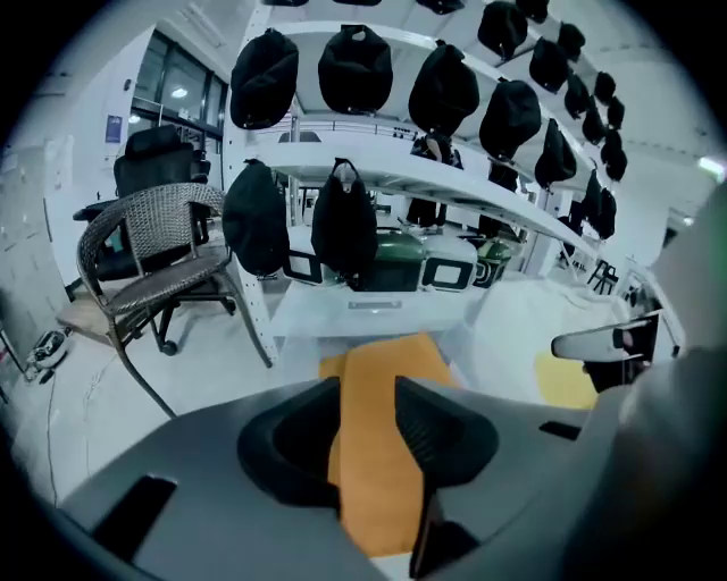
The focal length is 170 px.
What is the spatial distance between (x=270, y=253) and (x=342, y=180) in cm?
21.5

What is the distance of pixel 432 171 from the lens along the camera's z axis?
353mm

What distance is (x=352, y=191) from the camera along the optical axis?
0.321m

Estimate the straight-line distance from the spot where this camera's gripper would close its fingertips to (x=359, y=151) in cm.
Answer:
41.8

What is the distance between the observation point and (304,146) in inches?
11.49

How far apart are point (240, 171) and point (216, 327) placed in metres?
0.756

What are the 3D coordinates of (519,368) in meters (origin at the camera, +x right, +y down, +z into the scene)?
(0.446, 0.219, 0.377)

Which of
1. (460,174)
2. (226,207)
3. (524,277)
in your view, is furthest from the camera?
(524,277)

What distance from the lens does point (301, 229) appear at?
2.272 feet

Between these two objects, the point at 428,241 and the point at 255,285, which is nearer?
the point at 255,285

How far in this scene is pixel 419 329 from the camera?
1.922 feet

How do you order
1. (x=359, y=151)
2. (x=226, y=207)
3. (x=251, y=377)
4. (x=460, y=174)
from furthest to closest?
(x=251, y=377) → (x=460, y=174) → (x=359, y=151) → (x=226, y=207)

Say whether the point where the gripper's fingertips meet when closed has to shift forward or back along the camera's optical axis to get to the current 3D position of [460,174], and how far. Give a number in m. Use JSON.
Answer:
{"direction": "forward", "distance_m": 0.251}

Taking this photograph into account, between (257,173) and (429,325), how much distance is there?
25.74 inches

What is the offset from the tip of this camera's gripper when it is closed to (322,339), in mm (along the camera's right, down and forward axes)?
(-153, 101, 434)

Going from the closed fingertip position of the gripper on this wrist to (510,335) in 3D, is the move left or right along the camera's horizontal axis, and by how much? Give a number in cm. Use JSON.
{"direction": "right", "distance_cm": 46.3}

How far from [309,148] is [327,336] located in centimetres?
50.7

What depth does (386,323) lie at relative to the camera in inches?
22.42

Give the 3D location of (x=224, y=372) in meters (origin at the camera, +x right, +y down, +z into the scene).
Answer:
(-0.529, 0.297, 0.499)

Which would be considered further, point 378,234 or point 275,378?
point 378,234

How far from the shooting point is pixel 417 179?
0.365 meters

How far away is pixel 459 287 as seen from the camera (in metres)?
0.787

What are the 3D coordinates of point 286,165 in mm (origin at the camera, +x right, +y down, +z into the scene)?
(-174, -281, 305)

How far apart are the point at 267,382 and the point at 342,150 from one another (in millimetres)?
716

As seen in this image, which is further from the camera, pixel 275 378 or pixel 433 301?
pixel 433 301

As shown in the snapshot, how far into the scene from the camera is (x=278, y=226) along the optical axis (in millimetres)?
304

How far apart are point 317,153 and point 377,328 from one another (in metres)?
0.510
